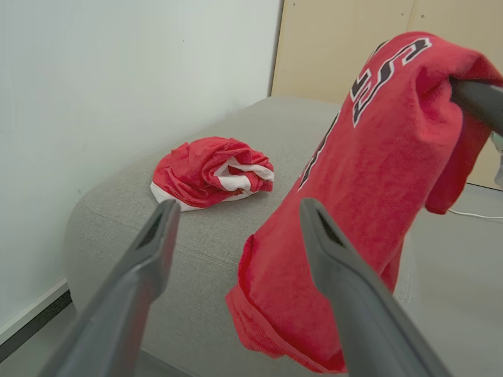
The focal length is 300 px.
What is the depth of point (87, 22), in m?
0.56
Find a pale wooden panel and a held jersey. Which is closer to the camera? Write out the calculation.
Pale wooden panel: pixel (359, 7), depth ≈ 133.8 cm
Held jersey: pixel (377, 159), depth ≈ 18.2 cm
Comparison: 18.2 < 133.8
Answer: held jersey
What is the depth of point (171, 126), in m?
0.91
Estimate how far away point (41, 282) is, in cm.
61.8
